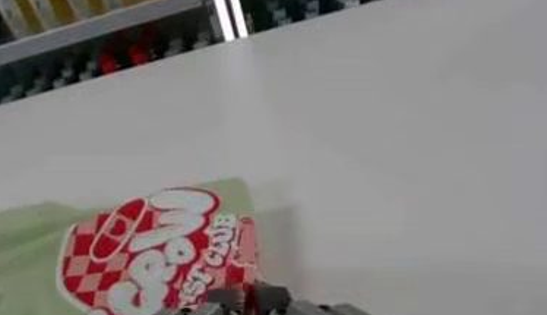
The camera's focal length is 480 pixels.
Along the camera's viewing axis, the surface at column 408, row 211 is 294 millimeters out.
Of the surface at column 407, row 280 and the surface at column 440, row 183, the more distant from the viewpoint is the surface at column 440, row 183.
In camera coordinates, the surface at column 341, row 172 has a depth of 340 millimeters.
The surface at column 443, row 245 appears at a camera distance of 267 millimeters.
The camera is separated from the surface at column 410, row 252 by 268 millimeters.
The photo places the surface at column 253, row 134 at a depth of 404 millimeters.
